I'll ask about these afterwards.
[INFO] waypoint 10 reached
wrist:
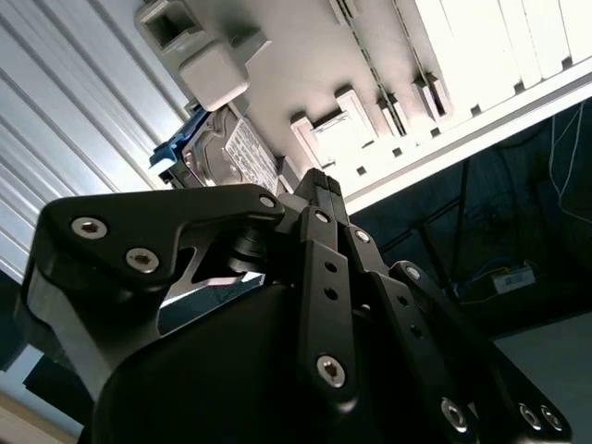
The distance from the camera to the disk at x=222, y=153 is 9.8 inches.
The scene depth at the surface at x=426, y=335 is 3.3 inches.
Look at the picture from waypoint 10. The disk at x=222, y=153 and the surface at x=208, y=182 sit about 1.5 inches from each other.
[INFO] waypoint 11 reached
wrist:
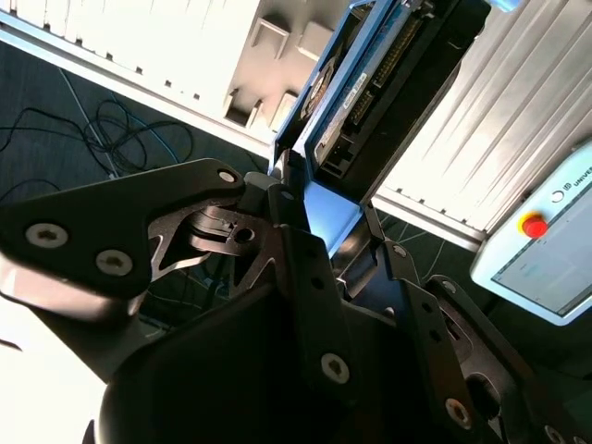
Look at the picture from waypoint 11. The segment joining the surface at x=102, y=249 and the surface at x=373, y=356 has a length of 2.4 inches.
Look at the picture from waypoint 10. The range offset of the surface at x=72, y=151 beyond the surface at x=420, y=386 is 12.0 inches.
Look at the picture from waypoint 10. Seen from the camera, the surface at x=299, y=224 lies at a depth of 4.6 inches.
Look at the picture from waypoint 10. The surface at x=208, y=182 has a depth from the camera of 8.7 inches.
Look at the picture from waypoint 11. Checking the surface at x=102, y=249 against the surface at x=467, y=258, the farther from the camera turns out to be the surface at x=467, y=258.
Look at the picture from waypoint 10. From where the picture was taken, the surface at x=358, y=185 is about 15.3 inches away.
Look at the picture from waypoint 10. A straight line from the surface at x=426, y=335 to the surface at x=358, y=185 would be 12.3 inches long.
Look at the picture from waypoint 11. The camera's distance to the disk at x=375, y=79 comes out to 5.1 inches.
